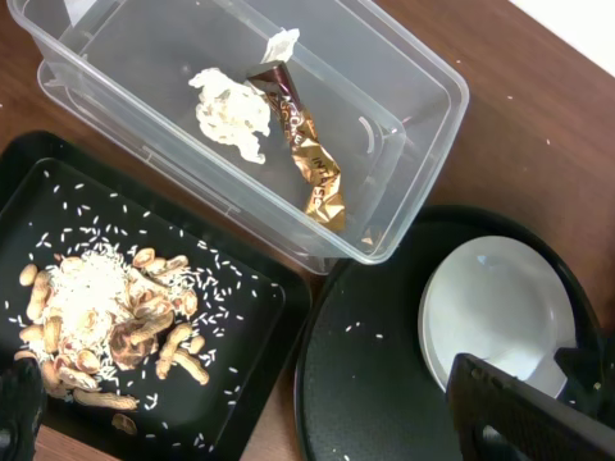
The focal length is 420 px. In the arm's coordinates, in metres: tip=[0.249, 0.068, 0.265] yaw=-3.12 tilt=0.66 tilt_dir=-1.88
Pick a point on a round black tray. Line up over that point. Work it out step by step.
Round black tray: at (369, 397)
Going straight down, the gripper lands at: (169, 320)
Gap right in the picture ≈ 0.190 m
Gap up in the picture ≈ -0.075 m
Picture right, in the arm's axes = (cos(yaw), sin(yaw)) = (cos(-3.12), sin(-3.12)) = (-1.000, -0.022)
Picture up, in the arm's axes = (-sin(yaw), cos(yaw)) = (0.022, -1.000)
Move = gap right × picture right + gap up × picture up = 0.190 × (-1.000, -0.022) + (-0.075) × (0.022, -1.000) = (-0.192, 0.071) m
New position = tip + move = (0.249, 0.068) + (-0.192, 0.071) = (0.057, 0.139) m
Distance to move = √((-0.192)² + 0.071²) = 0.205 m
Lined up to begin with (within 0.02 m)? 0.205 ≥ 0.02, so no
